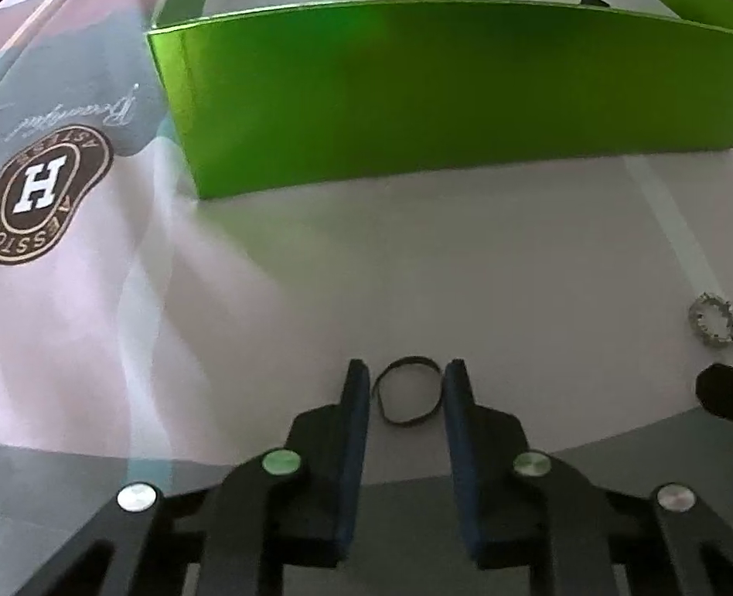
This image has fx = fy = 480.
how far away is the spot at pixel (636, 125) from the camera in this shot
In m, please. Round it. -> Depth: 0.17 m.
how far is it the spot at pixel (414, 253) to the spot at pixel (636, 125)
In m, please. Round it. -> Just about 0.12 m.
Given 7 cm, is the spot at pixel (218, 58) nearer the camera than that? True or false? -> false
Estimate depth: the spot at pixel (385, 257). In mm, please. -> It's about 160 mm away.
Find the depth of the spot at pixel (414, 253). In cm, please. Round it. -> Close to 16 cm.
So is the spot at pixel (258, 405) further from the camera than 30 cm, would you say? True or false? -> false
